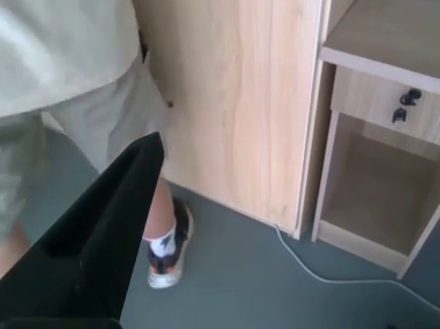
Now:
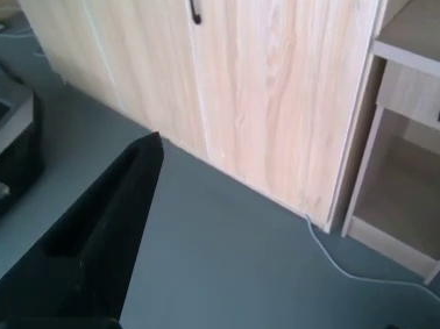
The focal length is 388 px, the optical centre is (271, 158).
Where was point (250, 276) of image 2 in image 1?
[223, 293]
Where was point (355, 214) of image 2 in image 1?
[323, 218]
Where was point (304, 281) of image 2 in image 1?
[279, 292]
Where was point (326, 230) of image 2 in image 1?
[296, 237]
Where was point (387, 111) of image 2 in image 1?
[342, 115]
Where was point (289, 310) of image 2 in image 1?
[266, 324]
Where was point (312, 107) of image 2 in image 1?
[267, 117]
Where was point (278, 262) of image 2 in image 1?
[251, 275]
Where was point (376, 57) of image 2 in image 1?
[325, 63]
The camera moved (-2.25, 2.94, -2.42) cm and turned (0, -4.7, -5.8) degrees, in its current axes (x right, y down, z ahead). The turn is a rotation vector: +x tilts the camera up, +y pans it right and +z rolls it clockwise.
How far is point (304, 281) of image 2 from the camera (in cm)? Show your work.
Same point in image 1: (279, 292)
Lens distortion: small
Corrected for the turn = (279, 292) rotated by (0, 4.7, 5.8) degrees = (297, 294)
Disparity in y = 294 − 281 = 13 px
Pixels from centre = 294 − 158 = 136 px
Depth = (focal length × move down − pixels from centre × move ahead) / disparity = (388 × 2.94 − 136 × (-2.42)) / 13 = (1140.72 − (-329.12)) / 13 = 1469.84 / 13 = 113.1 cm
